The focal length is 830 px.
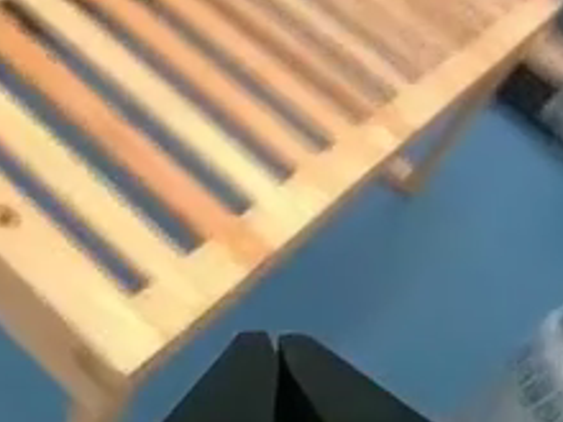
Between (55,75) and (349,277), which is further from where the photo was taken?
(349,277)

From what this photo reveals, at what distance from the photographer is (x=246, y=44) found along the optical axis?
1.072 feet

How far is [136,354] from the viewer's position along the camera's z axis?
205 millimetres

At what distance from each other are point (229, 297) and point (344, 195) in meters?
0.07

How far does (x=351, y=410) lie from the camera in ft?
0.27

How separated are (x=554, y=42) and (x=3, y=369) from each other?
2.229 feet

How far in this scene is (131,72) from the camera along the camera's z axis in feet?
0.94

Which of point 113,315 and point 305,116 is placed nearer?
point 113,315

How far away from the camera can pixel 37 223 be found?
0.723 feet

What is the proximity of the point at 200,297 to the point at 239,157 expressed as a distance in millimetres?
66

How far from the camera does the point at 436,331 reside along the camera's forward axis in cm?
51.7

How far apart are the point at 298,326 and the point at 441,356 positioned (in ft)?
0.30

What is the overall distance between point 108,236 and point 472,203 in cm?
44.2

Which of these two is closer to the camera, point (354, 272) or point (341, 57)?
point (341, 57)

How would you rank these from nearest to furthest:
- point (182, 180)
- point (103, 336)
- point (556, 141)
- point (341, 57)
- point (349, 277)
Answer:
point (103, 336) → point (182, 180) → point (341, 57) → point (349, 277) → point (556, 141)

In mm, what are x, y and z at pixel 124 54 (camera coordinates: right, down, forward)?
(-56, -55, 289)

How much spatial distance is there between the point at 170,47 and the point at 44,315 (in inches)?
5.28

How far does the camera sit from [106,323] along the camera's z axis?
208 mm

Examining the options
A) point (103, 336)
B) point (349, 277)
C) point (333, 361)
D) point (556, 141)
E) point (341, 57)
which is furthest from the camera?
point (556, 141)

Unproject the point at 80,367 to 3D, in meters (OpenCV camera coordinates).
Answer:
(-0.053, 0.041, 0.210)

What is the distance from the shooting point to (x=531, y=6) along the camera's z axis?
0.48 m

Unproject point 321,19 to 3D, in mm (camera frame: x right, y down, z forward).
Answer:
(16, -85, 372)

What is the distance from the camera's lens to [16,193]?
8.84 inches
